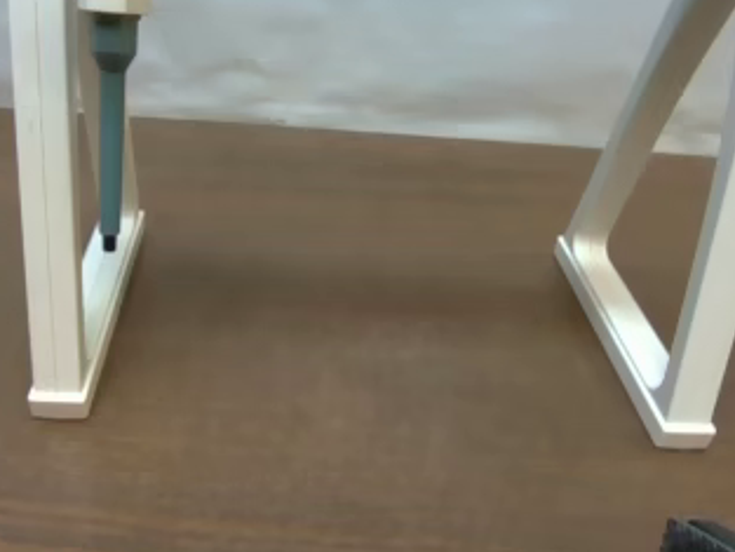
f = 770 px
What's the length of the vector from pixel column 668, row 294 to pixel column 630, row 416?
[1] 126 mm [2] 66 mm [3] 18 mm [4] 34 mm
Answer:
1
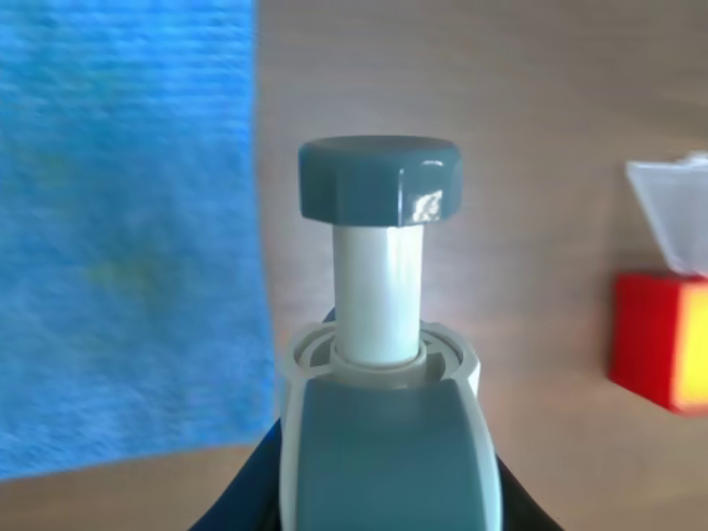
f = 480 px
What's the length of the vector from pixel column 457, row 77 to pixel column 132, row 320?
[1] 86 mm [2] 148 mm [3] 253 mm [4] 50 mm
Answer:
3
